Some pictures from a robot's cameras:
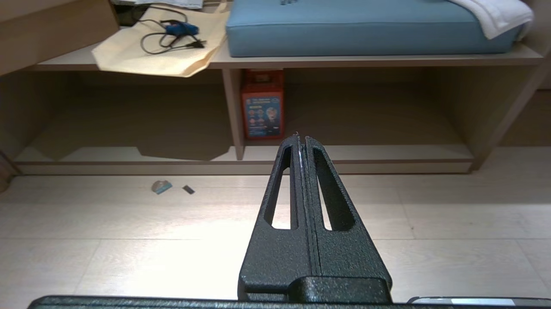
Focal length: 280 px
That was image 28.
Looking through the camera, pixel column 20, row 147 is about 989mm away.
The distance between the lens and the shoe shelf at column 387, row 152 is 957mm.
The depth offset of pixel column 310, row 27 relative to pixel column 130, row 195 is -271mm.
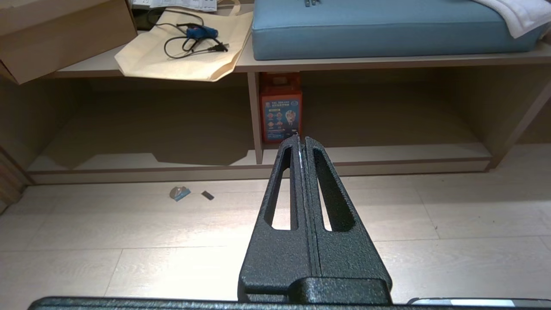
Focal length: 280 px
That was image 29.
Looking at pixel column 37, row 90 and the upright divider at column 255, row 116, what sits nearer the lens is the upright divider at column 255, row 116.
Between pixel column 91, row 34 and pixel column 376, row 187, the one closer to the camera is pixel column 91, row 34.
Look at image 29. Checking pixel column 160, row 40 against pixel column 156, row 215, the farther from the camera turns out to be pixel column 156, row 215.
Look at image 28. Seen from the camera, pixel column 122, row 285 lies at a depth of 728mm.
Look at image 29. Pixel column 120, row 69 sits 685mm from the camera.
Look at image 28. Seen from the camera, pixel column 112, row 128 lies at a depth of 1073mm.
